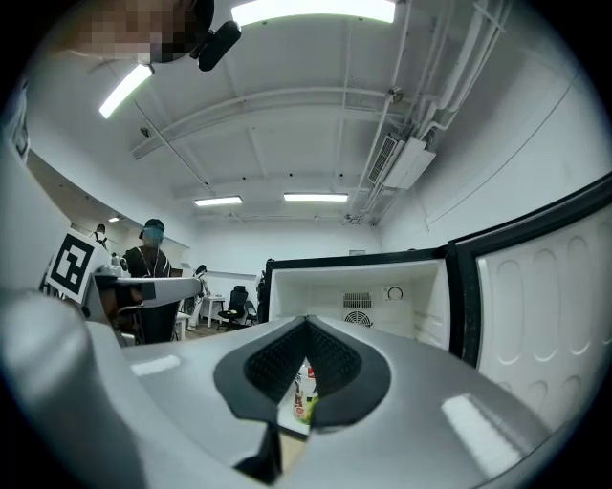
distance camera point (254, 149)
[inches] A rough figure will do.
It's 92 in away.
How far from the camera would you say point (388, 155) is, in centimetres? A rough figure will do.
Estimated at 174 cm.
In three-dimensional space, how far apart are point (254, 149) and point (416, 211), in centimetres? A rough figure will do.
Best guess: 332 cm.
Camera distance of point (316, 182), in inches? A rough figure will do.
About 123 in.
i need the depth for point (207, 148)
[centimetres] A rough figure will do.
218 cm or so.
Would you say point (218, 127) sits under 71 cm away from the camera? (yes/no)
No
